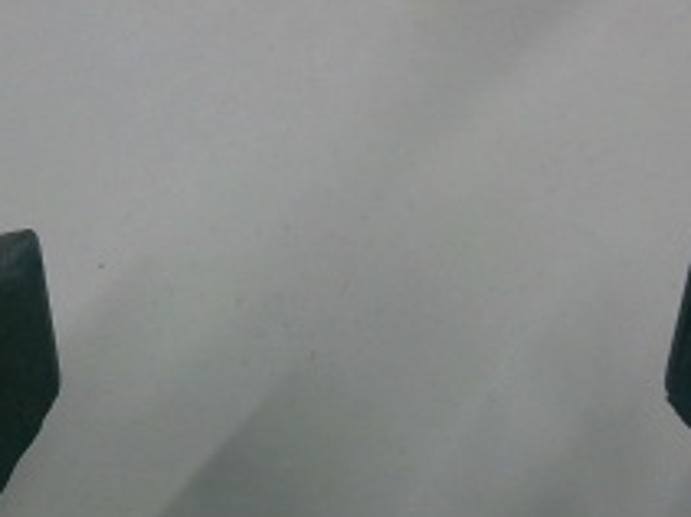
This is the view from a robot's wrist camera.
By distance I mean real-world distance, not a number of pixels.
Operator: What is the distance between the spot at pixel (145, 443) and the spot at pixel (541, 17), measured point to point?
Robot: 13.9 cm
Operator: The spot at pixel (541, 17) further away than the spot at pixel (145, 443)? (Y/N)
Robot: Y
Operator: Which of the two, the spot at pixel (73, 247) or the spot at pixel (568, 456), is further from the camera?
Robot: the spot at pixel (73, 247)
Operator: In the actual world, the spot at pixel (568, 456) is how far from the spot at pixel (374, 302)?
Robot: 4.4 cm
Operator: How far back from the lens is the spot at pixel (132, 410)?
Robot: 12.5 cm
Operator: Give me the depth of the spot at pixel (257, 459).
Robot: 12.0 cm
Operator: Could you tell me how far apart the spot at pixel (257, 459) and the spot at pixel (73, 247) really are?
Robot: 6.1 cm
